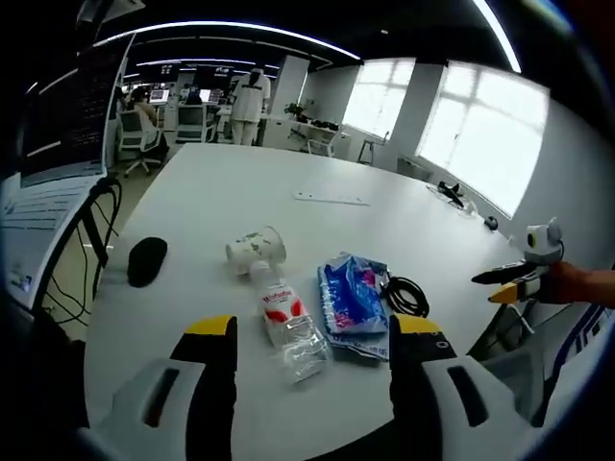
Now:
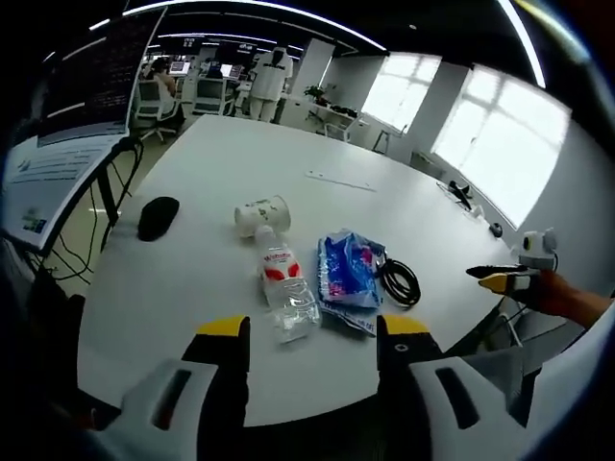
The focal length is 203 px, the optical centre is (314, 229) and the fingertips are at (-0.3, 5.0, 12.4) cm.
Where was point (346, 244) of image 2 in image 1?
[347, 269]
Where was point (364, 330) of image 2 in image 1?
[377, 357]
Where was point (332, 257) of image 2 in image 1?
[333, 285]
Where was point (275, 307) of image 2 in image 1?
[281, 348]
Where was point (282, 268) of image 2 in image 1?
[284, 308]
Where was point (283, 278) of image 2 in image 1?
[287, 318]
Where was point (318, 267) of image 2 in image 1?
[321, 298]
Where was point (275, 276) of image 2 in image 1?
[277, 317]
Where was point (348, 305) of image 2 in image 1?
[357, 334]
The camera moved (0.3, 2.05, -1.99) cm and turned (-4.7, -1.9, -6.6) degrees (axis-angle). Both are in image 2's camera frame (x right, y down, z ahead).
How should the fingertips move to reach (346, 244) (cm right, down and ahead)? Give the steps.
In image 1: (347, 269)
Lens distortion: too large to triangulate
Depth ~ 35.5 cm
Right of the camera = (x - centre x) * depth / focal length = (346 - 314) * 35.5 / 203 = 5.6 cm
Down from the camera = (y - centre y) * depth / focal length = (244 - 229) * 35.5 / 203 = 2.6 cm
From the fingertips = (right, down, depth) - fingertips = (5.6, 2.6, 35.5) - (-0.3, 5.0, 12.4) = (5.9, -2.4, 23.1) cm
Would the fingertips close on that exact spot? no
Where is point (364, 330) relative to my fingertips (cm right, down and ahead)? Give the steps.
In image 1: (377, 357)
Lens distortion: too large to triangulate
Depth ~ 26.0 cm
Right of the camera ~ 7.3 cm
Down from the camera ~ 14.7 cm
From the fingertips = (right, down, depth) - fingertips = (7.3, 14.7, 26.0) - (-0.3, 5.0, 12.4) = (7.6, 9.7, 13.6) cm
Would the fingertips close on that exact spot? no
